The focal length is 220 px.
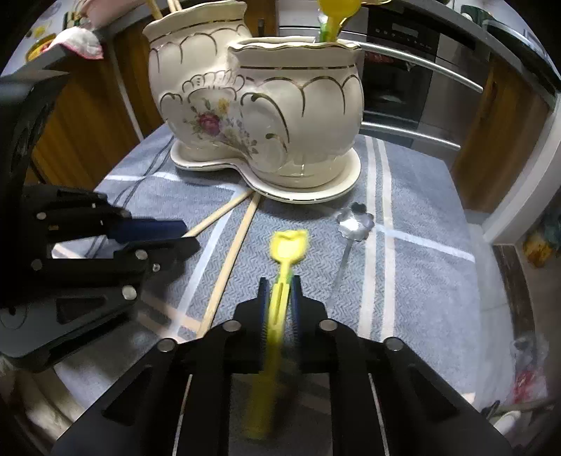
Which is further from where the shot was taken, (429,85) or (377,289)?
(429,85)

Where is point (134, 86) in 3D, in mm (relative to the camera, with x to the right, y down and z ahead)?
(-431, -427, 416)

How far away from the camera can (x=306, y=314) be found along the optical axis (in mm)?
91

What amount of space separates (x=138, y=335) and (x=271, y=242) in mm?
116

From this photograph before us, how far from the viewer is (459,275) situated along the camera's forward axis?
4.87 inches

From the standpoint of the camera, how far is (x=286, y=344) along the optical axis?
4.34 inches

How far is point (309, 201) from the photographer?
143mm

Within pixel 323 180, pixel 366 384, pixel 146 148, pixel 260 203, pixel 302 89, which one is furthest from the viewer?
pixel 146 148

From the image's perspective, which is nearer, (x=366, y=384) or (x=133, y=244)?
(x=366, y=384)

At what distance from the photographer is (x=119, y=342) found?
10.5cm

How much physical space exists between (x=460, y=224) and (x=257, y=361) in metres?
0.20

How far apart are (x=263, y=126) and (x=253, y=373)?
0.12 m

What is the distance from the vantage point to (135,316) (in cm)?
11.7

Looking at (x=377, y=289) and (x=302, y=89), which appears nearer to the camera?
(x=302, y=89)

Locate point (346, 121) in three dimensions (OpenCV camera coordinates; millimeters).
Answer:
(37, -63, 107)

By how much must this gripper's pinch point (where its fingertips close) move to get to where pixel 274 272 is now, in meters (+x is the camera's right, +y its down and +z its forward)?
(-0.006, -0.010, 0.008)

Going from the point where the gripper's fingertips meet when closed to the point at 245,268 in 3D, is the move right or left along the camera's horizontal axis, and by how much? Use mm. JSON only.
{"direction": "left", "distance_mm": 25}

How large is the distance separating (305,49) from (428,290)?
162 millimetres

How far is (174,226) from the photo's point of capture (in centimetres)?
14.3

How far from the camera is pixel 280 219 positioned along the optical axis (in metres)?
0.16

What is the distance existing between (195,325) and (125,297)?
0.170ft

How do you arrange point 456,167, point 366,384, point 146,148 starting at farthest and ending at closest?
point 456,167 > point 146,148 > point 366,384

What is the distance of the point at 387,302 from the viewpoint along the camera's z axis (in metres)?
0.12

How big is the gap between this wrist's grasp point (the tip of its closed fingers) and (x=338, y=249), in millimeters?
48

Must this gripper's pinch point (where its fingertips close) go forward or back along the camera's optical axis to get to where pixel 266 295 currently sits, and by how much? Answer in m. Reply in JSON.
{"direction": "back", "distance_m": 0.022}

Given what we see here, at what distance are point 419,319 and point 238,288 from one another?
120mm

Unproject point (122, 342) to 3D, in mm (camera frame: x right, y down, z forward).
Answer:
(-111, 76, 105)
